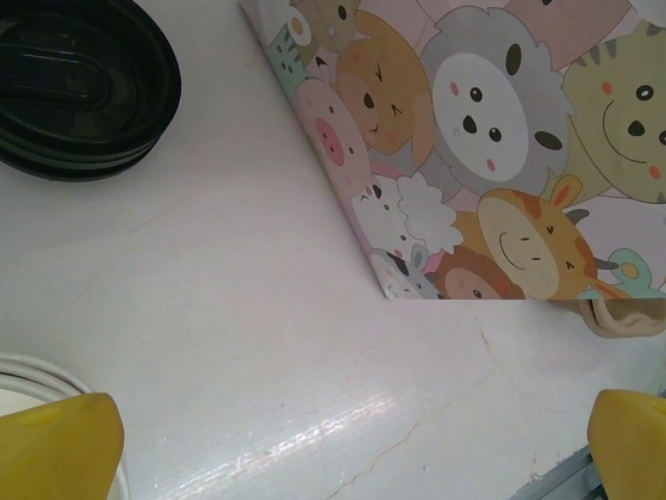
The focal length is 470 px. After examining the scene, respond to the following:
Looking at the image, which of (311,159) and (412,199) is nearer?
(412,199)

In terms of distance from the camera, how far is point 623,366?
418mm

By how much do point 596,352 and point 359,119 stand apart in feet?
1.040

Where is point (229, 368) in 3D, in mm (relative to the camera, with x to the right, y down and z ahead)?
(-57, 65, 262)

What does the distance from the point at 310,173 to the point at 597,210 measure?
0.587 ft

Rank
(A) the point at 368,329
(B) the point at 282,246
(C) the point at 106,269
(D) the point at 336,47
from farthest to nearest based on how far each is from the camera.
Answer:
(A) the point at 368,329 > (B) the point at 282,246 > (C) the point at 106,269 > (D) the point at 336,47

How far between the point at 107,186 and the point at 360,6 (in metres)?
0.153

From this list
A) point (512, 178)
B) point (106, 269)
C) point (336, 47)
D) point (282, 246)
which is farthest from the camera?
point (282, 246)

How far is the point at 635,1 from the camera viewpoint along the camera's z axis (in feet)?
0.370

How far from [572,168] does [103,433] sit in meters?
0.148

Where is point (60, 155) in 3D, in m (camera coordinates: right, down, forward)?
(-0.111, -0.038, 0.192)

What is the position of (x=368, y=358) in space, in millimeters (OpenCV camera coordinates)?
(23, 69, 302)

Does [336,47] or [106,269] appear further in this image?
[106,269]

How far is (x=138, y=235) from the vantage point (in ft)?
0.809

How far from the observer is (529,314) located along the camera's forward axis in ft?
1.211

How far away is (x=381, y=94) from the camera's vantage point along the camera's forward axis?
20.8cm

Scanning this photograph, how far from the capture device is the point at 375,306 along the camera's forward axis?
30.7 cm

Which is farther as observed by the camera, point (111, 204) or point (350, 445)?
point (350, 445)

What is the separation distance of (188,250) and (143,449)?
0.340 feet

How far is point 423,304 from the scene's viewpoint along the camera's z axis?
0.324 metres

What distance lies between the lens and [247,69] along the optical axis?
11.03 inches

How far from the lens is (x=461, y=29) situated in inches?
6.16

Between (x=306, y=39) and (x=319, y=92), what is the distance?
0.089 feet
